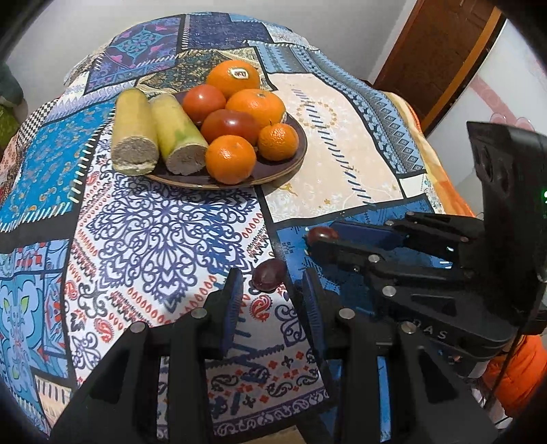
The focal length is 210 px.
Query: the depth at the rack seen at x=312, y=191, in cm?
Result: No rack visible.
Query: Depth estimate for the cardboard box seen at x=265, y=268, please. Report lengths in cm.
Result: Not in view.
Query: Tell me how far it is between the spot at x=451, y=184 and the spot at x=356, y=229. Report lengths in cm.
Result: 27.6 cm.
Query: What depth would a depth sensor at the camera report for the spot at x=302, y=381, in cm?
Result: 9.7 cm.
